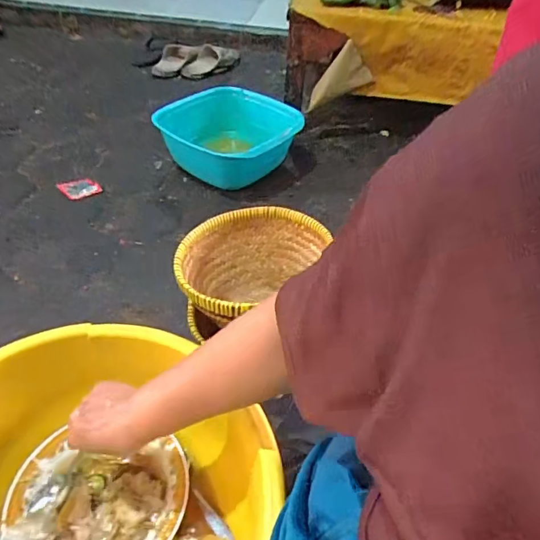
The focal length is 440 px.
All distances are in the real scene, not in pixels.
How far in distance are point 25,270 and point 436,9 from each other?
1.17 meters

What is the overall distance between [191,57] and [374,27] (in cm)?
74.7

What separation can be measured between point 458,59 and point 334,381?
1153 millimetres

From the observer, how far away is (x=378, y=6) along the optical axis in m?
1.18

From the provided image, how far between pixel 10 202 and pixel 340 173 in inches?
34.35

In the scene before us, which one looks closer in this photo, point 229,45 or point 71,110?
point 71,110

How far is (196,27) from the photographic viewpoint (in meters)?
1.91

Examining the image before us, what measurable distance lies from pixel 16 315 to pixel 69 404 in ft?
0.97

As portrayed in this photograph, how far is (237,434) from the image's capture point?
0.58 m

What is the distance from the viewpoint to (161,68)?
158.1cm

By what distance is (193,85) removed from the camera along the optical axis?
1.65m

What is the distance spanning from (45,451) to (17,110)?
1187mm

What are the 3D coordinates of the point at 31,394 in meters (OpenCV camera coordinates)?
(-0.312, 0.163, 0.577)

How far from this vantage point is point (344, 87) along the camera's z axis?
1.25m

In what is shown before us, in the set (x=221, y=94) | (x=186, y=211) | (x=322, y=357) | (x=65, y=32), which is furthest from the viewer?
(x=65, y=32)

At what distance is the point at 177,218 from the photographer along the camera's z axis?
1061 millimetres

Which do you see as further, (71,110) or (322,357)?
(71,110)

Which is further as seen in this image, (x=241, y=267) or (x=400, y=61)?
(x=400, y=61)

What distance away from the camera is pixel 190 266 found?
621mm

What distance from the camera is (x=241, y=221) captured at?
0.67 metres

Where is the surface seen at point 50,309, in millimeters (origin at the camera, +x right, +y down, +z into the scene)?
(-411, 74, 829)

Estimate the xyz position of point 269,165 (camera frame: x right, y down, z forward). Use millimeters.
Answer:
(-1, -262, 1107)

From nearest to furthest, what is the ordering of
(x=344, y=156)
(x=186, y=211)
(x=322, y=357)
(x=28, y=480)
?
(x=322, y=357) → (x=28, y=480) → (x=186, y=211) → (x=344, y=156)
